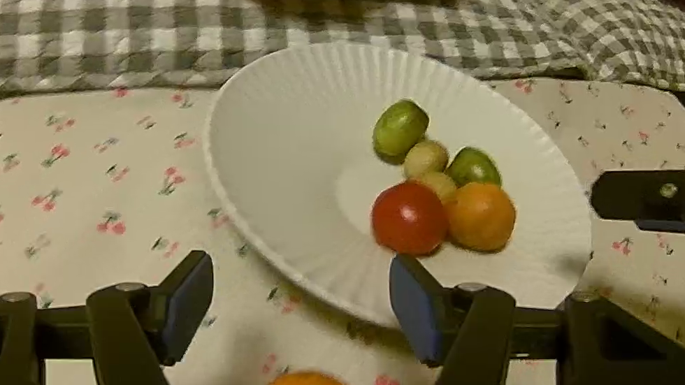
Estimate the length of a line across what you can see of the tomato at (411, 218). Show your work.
True size ~ 3.7 cm
Opposite edges: (371, 218), (446, 218)
Apparent size = 446 - 371 = 75 px
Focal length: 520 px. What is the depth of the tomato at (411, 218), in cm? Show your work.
Depth = focal length * true size / apparent size = 520 * 3.7 / 75 = 25.7 cm
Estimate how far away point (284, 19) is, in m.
0.352
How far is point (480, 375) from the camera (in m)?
0.070
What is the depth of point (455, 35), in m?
0.389
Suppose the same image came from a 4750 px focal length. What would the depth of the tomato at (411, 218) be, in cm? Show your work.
Depth = focal length * true size / apparent size = 4750 * 3.7 / 75 = 234.3 cm
